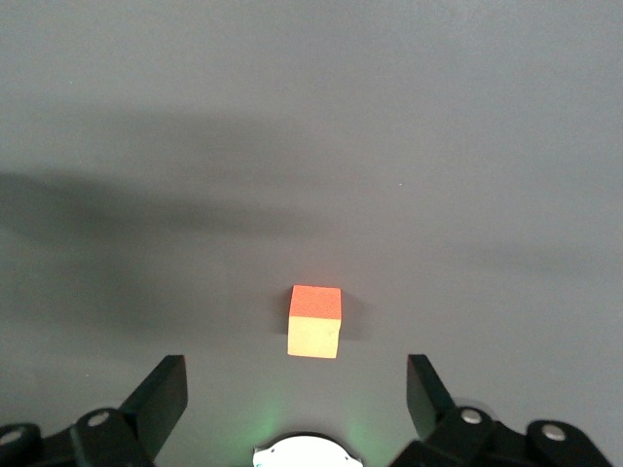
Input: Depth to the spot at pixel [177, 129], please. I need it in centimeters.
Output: 39 centimeters
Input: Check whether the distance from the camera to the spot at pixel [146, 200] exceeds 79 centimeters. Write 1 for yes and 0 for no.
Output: 0
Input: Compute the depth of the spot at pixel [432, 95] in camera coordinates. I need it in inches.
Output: 15 inches
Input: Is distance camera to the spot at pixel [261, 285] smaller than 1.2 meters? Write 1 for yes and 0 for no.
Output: 1
